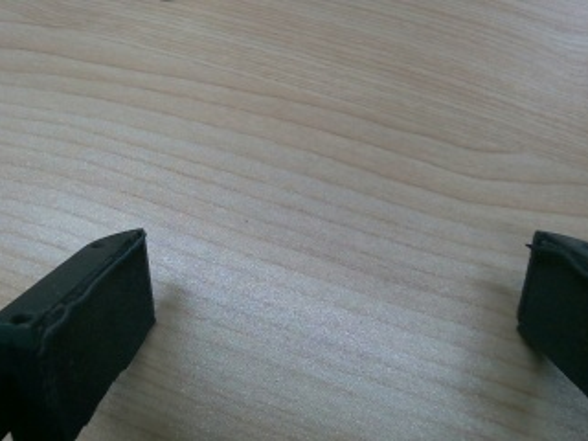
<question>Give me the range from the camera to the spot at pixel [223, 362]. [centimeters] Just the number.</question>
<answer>9.5</answer>
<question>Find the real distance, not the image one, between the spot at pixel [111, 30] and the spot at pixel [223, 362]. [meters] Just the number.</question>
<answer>0.125</answer>
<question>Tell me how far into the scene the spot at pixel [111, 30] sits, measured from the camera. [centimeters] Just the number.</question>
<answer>14.5</answer>
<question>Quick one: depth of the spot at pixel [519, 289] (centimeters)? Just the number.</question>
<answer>10.1</answer>
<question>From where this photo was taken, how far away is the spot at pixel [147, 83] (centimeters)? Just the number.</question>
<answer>13.3</answer>
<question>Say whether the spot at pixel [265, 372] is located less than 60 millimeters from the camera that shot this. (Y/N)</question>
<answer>N</answer>
